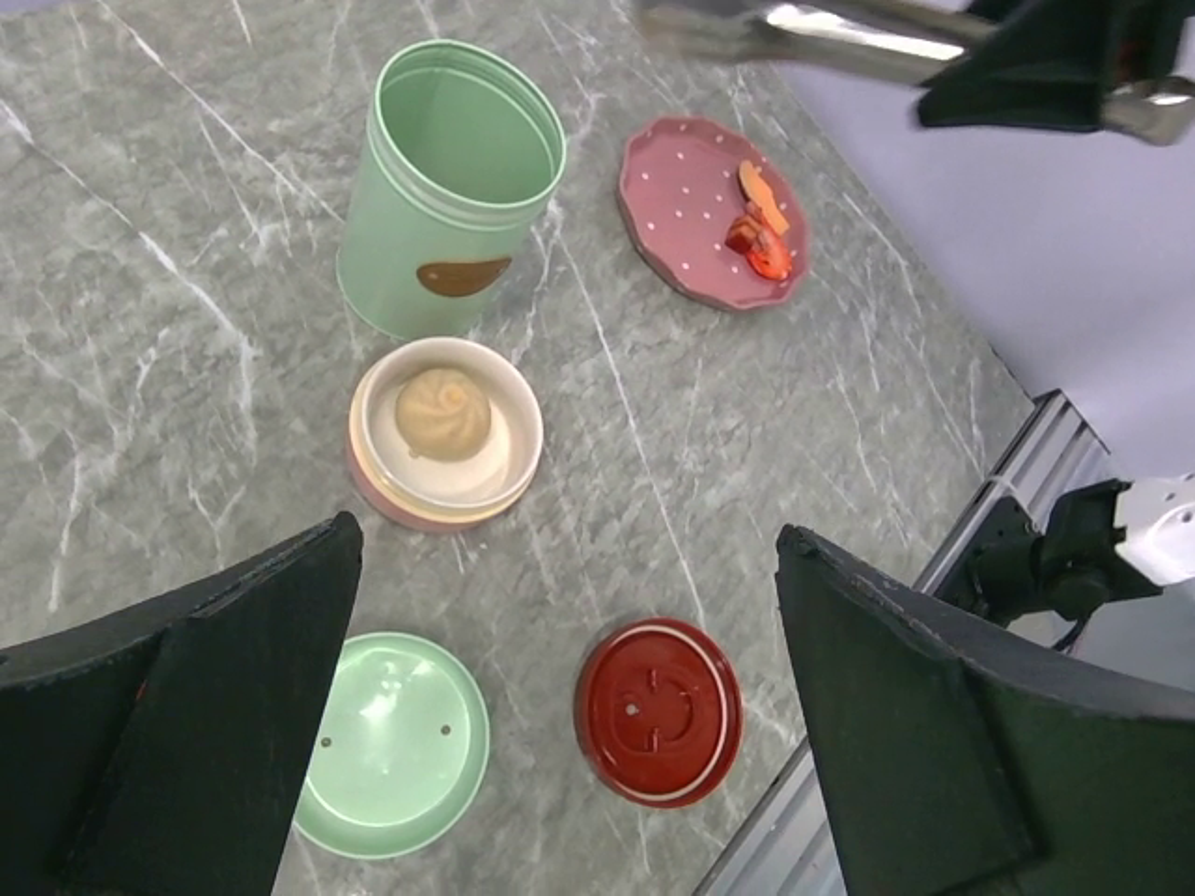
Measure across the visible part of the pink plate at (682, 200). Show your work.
Physical span ~ 19.4 cm
Opposite edges: (633, 137), (791, 294)
Span in pixels = sqrt((791 - 633)**2 + (294 - 137)**2) = 223 px
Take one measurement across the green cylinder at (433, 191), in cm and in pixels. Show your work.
Physical span ~ 9.9 cm
Opposite edges: (358, 172), (537, 217)
Span in pixels = sqrt((537 - 358)**2 + (217 - 172)**2) = 185 px
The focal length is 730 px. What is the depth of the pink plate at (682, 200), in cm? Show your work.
Depth = focal length * physical span / span in pixels = 730 * 19.4 / 223 = 63.5 cm
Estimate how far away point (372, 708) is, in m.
0.403
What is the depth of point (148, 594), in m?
0.386
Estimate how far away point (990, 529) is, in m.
0.677
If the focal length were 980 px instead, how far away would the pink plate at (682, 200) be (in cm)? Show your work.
Depth = focal length * physical span / span in pixels = 980 * 19.4 / 223 = 85.3 cm
